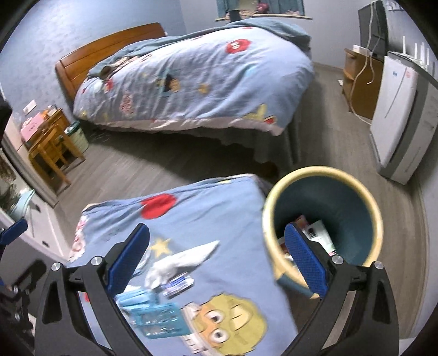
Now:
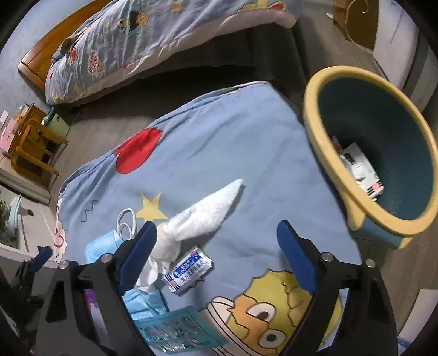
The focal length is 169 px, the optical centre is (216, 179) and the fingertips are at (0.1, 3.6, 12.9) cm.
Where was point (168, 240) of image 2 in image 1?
[170, 265]
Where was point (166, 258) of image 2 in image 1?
[167, 275]
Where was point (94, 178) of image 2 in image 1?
[122, 214]
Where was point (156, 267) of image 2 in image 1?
[159, 279]
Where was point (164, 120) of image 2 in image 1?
[179, 191]
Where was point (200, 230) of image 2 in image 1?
[189, 263]
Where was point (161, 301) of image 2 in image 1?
[156, 299]
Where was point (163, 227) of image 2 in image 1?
[168, 258]
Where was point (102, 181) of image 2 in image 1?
[128, 218]
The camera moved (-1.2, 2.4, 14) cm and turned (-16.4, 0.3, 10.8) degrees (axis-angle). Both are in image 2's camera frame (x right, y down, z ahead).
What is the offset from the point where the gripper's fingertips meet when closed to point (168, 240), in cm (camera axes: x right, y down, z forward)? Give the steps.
Match in image 1: (170, 265)
Lens distortion: too large to triangulate
Depth by eye ~ 14.5 cm
Right of the camera ~ -4.5 cm
Down from the camera ~ 5.7 cm
Offset = (right, down, depth) - fingertips = (-4.5, 5.7, 14.5) - (0.1, 3.6, 12.9) = (-4.6, 2.1, 1.6) cm
Would closing now pinch that exact spot? no
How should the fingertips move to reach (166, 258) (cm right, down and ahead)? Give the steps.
Match in image 1: (167, 275)
Lens distortion: too large to triangulate
Depth by eye ~ 14.8 cm
Right of the camera ~ -5.0 cm
Down from the camera ~ 7.9 cm
Offset = (right, down, depth) - fingertips = (-5.0, 7.9, 14.8) - (0.1, 3.6, 12.9) = (-5.1, 4.3, 1.9) cm
Would closing now pinch that exact spot? no
